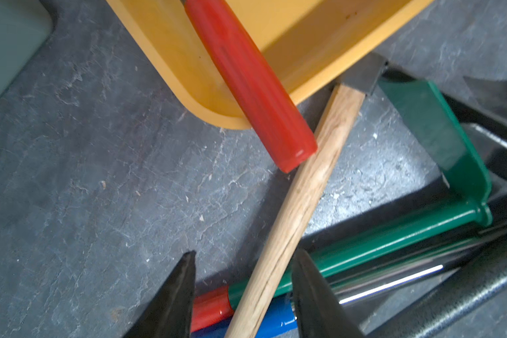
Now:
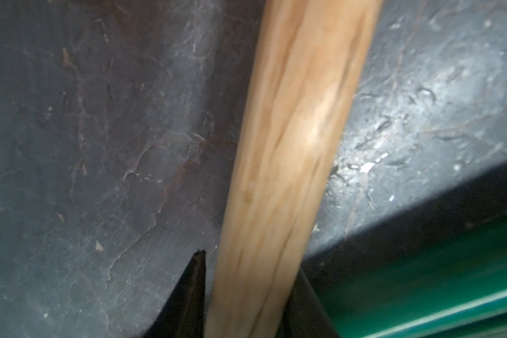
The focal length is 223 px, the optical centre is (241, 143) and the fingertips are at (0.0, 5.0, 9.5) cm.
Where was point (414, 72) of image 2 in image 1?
[355, 163]
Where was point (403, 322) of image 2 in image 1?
[344, 260]
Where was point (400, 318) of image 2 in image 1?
[343, 258]
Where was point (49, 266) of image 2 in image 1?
[166, 227]
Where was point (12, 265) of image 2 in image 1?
[143, 223]
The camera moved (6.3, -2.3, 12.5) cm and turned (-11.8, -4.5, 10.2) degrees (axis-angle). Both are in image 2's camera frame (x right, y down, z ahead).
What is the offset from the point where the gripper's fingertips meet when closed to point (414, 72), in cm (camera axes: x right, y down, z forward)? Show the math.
In image 1: (355, 163)
Lens distortion: small
With the camera's turn undone = (355, 163) rotated by (11.8, 4.5, -10.2) degrees = (377, 94)
Shift in x = 377 - 414 = -37 px
Pixels from centre = 377 - 241 = 136 px
Depth = (focal length * move right - pixels from centre * move ahead) / shift = (223 * 6.3 - 136 * 12.5) / (-37) = (1404.9 - 1700) / (-37) = -295.1 / (-37) = 8.0 cm
Right of the camera ≈ 6.2 cm
Down from the camera ≈ -2.4 cm
Offset = (right, down, depth) - fingertips = (6.2, -2.4, 8.0) - (0.0, 5.0, 9.5) = (6.2, -7.4, -1.5) cm
Between the fingers? no
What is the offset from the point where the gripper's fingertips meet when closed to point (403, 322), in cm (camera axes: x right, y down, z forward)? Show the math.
In image 1: (344, 260)
Lens distortion: small
With the camera's turn undone = (344, 260) rotated by (11.8, 4.5, -10.2) degrees = (372, 190)
Shift in y = 190 - 322 = -132 px
Pixels from centre = 190 - 143 = 47 px
Depth = (focal length * move down - pixels from centre * move ahead) / shift = (223 * (-2.3) - 47 * 12.5) / (-132) = (-512.9 - 587.5) / (-132) = -1100.4 / (-132) = 8.3 cm
Right of the camera ≈ 6.1 cm
Down from the camera ≈ 6.3 cm
Offset = (right, down, depth) - fingertips = (6.1, 6.3, 8.3) - (0.0, 5.0, 9.5) = (6.1, 1.3, -1.2) cm
Between the fingers? no
